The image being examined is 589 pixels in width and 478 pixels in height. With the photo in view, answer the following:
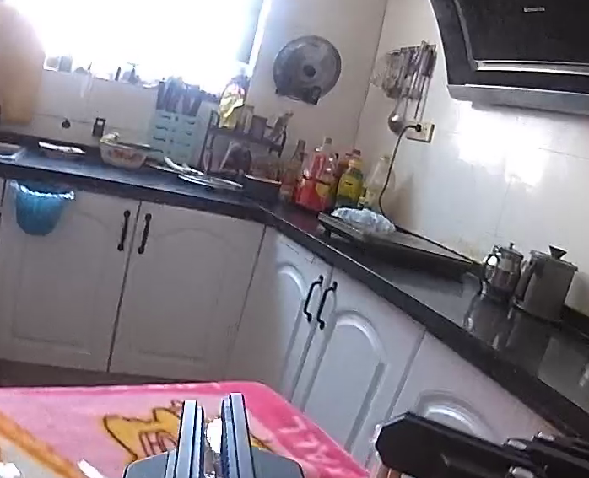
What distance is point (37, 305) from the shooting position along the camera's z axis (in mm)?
1451

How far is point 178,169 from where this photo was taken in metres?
1.91

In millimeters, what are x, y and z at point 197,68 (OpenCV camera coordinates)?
(-387, -731, 2108)

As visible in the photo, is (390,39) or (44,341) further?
(390,39)

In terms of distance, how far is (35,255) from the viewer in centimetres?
140.9

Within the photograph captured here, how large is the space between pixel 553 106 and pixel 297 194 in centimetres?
99.9

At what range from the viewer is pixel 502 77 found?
1.48 m

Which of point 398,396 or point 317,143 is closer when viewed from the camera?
point 398,396

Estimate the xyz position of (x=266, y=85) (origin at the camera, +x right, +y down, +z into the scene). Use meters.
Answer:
(-0.104, -0.652, 2.144)

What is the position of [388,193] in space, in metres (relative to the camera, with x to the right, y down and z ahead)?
(0.382, -0.187, 2.080)

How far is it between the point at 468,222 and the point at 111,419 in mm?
1381

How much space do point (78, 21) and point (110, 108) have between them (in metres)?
0.41

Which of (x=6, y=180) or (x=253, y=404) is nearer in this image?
(x=253, y=404)

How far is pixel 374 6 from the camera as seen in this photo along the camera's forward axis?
2.26 meters

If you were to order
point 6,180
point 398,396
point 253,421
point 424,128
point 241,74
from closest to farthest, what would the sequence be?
point 253,421
point 398,396
point 6,180
point 424,128
point 241,74

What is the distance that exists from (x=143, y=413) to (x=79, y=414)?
8.9 centimetres

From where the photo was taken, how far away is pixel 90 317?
1532 millimetres

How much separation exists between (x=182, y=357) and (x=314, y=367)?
589 mm

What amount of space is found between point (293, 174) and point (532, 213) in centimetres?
98.9

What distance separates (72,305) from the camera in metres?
1.50

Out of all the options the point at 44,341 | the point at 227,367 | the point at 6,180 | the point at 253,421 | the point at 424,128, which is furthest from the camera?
the point at 424,128

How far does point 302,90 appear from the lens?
2191 millimetres

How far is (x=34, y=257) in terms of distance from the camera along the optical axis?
1407mm
